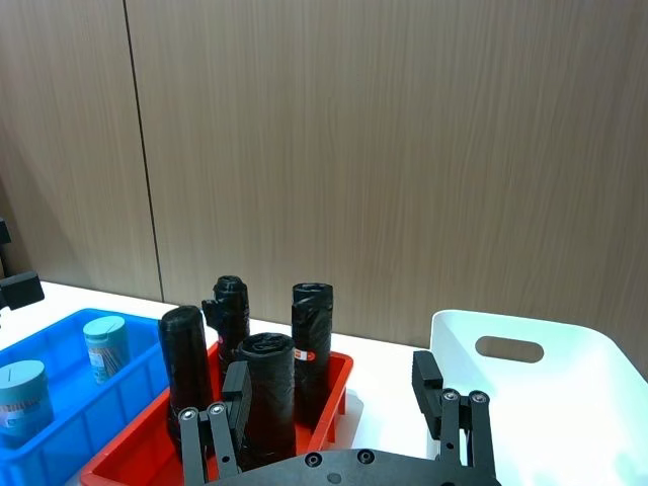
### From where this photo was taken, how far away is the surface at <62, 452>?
36.4 centimetres

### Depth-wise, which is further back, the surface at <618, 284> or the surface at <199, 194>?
the surface at <199, 194>

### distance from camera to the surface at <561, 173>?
49.5 centimetres

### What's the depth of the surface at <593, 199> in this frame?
49.2 centimetres

